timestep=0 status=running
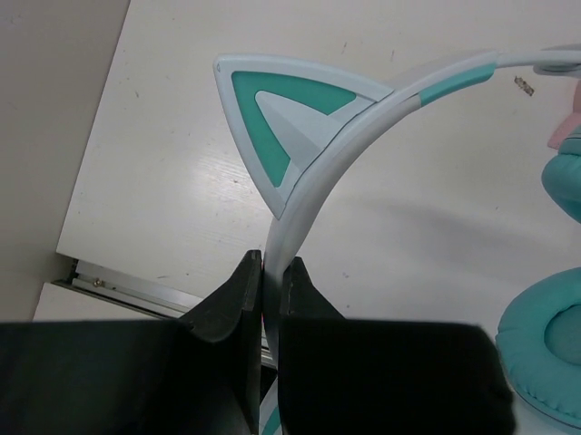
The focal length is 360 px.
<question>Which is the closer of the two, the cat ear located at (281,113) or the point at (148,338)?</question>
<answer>The point at (148,338), it seems.</answer>
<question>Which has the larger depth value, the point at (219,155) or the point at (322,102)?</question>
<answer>The point at (219,155) is the more distant one.</answer>
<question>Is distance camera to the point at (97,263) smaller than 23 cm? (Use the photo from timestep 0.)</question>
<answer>No</answer>
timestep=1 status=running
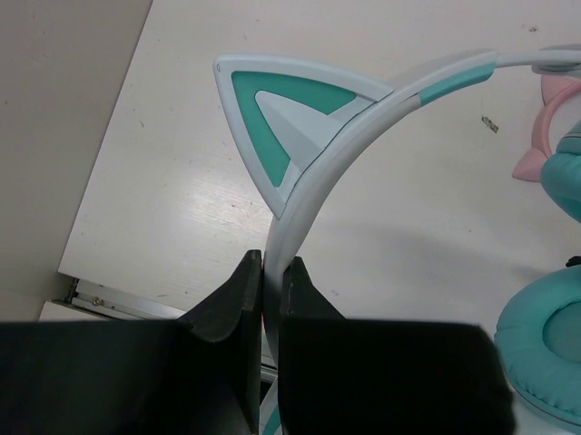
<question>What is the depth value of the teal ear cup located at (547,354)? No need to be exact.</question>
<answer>The depth is 16 cm.</answer>
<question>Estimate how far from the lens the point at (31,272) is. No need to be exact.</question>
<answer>That's 45 cm.</answer>
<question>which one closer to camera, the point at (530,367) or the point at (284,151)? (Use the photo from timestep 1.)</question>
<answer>The point at (284,151) is closer.</answer>
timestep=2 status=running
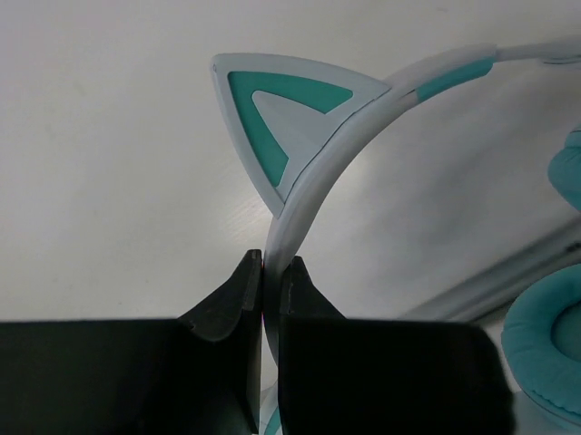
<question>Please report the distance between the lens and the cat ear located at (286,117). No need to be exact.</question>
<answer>11 cm.</answer>
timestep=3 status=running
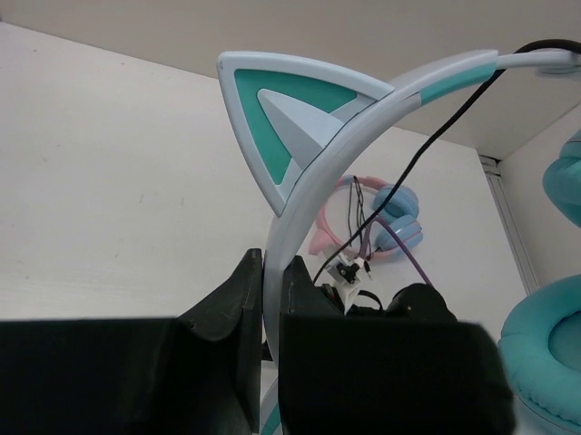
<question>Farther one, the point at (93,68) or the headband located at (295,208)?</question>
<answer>I think the point at (93,68).</answer>
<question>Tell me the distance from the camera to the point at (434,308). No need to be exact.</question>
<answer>Roughly 42 cm from the viewpoint.</answer>
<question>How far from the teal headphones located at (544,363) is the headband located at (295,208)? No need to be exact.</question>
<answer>The distance is about 14 cm.</answer>
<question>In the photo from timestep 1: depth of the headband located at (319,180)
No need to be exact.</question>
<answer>The depth is 11 cm.</answer>
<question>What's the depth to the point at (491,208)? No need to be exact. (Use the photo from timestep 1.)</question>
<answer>I'd estimate 51 cm.</answer>
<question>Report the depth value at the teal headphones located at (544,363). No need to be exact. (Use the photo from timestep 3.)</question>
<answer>The depth is 16 cm.</answer>
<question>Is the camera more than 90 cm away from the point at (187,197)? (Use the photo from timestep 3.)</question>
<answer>No</answer>
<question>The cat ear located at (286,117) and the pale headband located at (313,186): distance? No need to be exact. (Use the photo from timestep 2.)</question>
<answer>Straight line: 2 cm.</answer>
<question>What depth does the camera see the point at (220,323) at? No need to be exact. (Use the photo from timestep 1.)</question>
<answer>About 8 cm.</answer>
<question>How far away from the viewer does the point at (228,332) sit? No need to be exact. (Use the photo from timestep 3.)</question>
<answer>Depth: 7 cm.</answer>
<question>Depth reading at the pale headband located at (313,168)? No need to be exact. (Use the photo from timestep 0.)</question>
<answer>The depth is 11 cm.</answer>
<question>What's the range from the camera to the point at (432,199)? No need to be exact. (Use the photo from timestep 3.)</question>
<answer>It's roughly 80 cm from the lens.</answer>
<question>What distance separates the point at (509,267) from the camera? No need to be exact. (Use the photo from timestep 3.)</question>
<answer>Depth: 78 cm.</answer>
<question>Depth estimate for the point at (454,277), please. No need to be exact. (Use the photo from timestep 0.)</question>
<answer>45 cm or so.</answer>
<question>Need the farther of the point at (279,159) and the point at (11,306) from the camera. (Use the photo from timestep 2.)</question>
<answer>It's the point at (11,306).</answer>
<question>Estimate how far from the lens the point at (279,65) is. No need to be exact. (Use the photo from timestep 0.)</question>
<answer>Maybe 10 cm.</answer>
